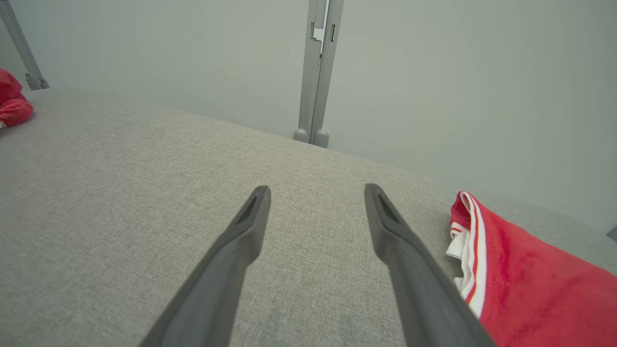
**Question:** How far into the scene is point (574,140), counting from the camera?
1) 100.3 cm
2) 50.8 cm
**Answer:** 2

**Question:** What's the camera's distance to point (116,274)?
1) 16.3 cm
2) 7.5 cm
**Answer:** 1

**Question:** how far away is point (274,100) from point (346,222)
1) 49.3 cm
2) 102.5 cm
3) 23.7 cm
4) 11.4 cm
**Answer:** 1

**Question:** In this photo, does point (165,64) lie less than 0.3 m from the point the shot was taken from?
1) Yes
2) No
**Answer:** 2

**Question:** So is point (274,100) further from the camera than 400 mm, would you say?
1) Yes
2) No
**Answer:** 1

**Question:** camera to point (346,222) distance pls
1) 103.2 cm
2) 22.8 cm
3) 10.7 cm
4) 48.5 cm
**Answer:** 2

